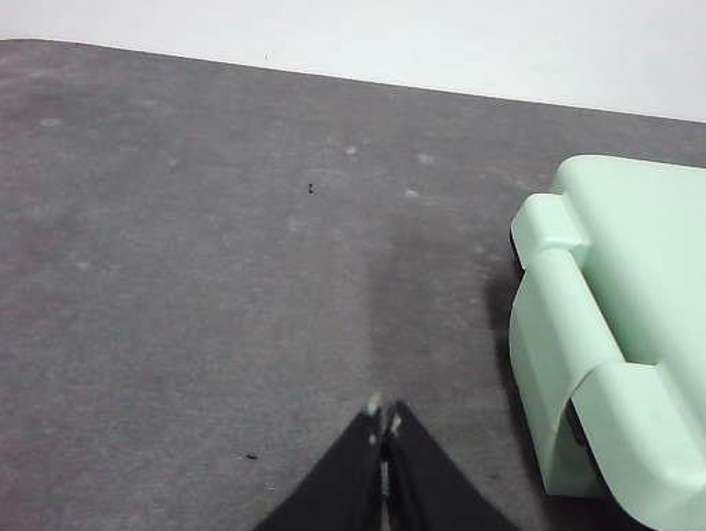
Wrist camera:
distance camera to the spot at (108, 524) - 22 cm
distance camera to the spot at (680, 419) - 19 cm
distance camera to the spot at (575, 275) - 25 cm
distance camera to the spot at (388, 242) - 40 cm
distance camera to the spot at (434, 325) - 34 cm
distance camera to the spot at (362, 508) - 9 cm
